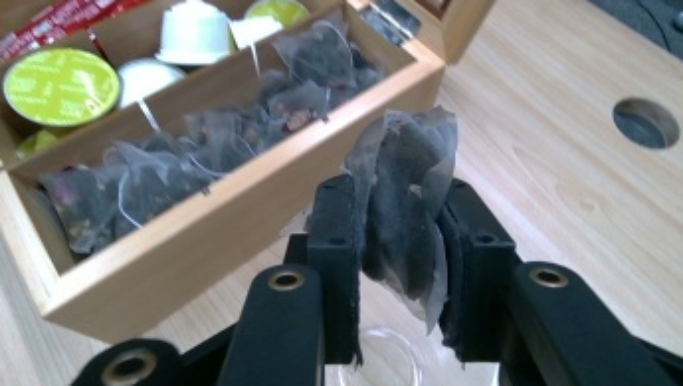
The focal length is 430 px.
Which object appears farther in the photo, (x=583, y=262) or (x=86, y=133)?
(x=583, y=262)

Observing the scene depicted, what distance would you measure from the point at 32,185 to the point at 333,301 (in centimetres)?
20.6

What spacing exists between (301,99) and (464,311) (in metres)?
0.19

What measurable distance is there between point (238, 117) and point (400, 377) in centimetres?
16.5

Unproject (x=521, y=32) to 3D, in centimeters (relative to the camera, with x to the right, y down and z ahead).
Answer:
(15.6, -13.9, 36.2)

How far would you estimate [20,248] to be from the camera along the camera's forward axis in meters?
0.19

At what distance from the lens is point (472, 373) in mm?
234

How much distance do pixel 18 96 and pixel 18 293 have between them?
11.3 cm

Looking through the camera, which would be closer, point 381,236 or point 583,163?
point 381,236

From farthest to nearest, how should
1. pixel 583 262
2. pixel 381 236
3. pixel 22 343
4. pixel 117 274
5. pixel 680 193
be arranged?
pixel 680 193 → pixel 583 262 → pixel 22 343 → pixel 117 274 → pixel 381 236

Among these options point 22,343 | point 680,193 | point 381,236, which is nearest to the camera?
point 381,236

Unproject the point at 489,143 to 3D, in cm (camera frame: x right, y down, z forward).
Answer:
(10.7, -3.6, 30.6)

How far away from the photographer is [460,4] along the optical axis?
22.9 centimetres

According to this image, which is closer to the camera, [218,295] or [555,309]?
[555,309]

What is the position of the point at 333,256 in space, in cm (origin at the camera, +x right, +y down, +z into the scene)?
(-0.1, 1.1, 7.5)

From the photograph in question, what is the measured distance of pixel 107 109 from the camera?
239 millimetres

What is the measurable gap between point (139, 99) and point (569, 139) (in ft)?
0.94

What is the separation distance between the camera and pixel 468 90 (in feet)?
1.08

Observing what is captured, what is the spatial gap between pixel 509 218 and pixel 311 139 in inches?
5.76

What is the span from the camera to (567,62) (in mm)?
347

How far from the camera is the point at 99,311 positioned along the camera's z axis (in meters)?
0.20

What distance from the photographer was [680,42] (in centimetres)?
127.6

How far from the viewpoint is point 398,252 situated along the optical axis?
90 mm
